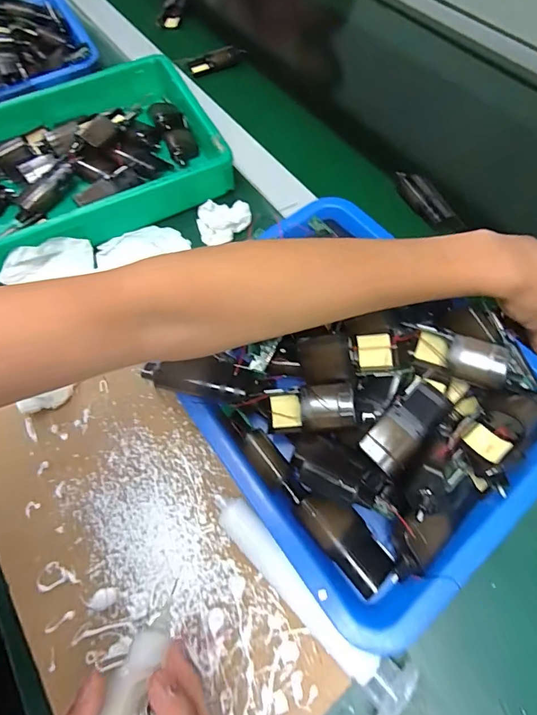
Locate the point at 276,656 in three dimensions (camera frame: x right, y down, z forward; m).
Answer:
(0.008, 0.204, 0.321)

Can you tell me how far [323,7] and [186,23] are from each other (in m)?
0.807

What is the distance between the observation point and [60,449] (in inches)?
15.35

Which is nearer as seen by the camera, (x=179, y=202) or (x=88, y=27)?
(x=179, y=202)

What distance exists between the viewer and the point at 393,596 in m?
0.300

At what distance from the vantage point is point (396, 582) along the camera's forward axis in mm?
304

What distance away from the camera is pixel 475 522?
31.4 centimetres

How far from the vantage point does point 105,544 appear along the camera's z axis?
0.359m

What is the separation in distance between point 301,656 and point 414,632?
3.33 inches

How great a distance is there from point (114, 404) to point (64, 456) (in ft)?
0.187

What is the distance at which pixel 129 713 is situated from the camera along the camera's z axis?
21.6cm

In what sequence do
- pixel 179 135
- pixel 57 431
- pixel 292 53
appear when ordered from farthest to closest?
pixel 292 53 > pixel 179 135 > pixel 57 431

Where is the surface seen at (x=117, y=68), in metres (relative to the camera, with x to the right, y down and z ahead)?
(-0.203, -0.395, 0.516)

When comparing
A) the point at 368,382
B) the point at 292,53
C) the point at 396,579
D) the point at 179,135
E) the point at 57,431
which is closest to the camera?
the point at 396,579

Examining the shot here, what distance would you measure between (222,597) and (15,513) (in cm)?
18.5

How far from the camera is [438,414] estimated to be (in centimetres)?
31.4

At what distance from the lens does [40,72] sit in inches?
23.12

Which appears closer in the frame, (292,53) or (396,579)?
(396,579)

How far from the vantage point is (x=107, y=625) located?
1.111ft

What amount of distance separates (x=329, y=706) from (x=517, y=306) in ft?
1.014

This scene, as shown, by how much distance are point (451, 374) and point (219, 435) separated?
0.198 m

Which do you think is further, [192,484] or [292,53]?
[292,53]

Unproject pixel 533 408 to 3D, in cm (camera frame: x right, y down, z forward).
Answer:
(20.7, 3.6, 31.3)
